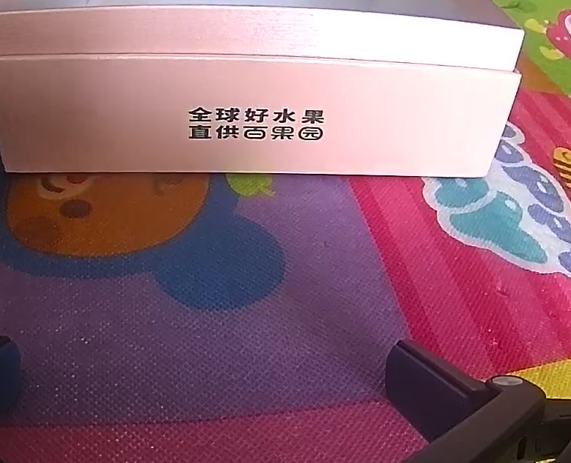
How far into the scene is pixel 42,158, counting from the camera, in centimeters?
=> 19.6
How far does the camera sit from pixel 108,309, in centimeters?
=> 16.0
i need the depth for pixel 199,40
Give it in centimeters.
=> 17.8
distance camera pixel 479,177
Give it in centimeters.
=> 22.7
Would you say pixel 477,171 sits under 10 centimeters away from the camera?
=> no
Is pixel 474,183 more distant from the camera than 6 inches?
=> yes
